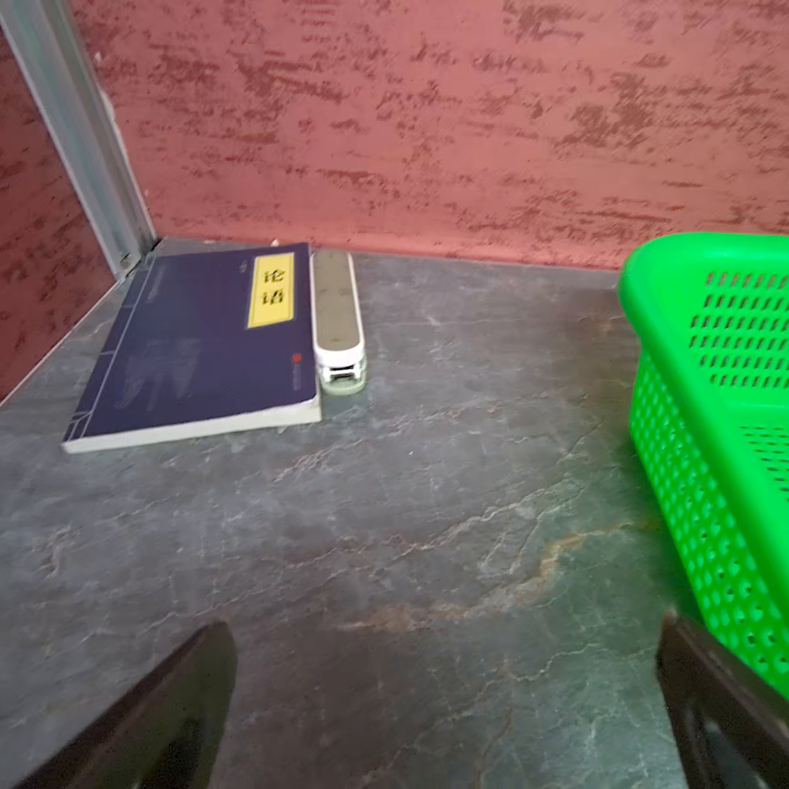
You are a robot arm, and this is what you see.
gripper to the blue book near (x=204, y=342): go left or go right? left
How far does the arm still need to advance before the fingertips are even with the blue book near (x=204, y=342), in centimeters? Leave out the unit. 21.0
